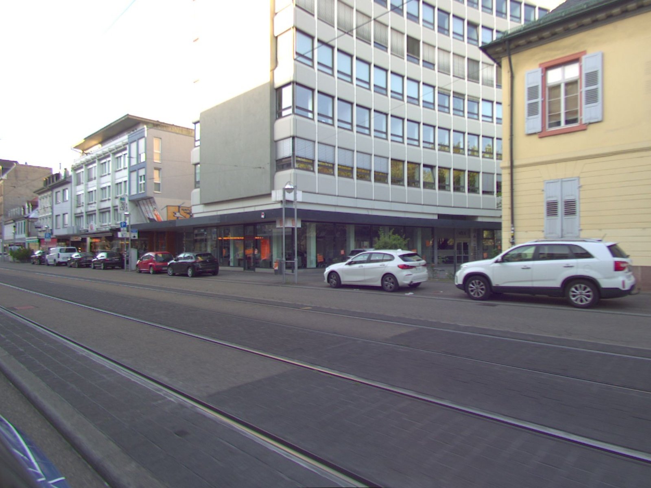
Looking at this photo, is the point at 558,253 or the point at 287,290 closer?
the point at 558,253

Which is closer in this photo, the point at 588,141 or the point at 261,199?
the point at 588,141

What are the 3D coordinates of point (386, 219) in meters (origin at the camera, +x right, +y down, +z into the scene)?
(4.20, -1.64, 27.49)

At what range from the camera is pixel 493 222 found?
33.8 metres

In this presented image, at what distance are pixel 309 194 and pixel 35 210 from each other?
2762 inches

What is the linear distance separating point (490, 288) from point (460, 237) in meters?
24.5

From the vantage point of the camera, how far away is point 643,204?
12199mm

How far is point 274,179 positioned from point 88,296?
14.1 m

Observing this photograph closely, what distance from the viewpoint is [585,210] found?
1327 cm

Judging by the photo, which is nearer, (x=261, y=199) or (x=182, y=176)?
(x=261, y=199)

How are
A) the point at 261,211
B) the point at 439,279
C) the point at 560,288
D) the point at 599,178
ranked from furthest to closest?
1. the point at 261,211
2. the point at 439,279
3. the point at 599,178
4. the point at 560,288

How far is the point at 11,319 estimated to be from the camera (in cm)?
892

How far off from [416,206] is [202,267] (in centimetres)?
1676

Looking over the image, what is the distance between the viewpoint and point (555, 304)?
10.5 metres

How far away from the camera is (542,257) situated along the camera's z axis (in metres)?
10.7

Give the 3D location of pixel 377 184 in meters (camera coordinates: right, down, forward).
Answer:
(3.83, -4.19, 29.30)

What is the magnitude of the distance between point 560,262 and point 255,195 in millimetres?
19619

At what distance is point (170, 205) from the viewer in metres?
39.9

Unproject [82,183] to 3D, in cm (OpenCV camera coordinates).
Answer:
(-3052, -738, 5269)

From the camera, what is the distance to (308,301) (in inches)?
480

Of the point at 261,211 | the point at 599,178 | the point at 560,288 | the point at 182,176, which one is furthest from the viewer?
the point at 182,176

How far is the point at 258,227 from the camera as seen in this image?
28.0 meters

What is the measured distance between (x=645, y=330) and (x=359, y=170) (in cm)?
2658
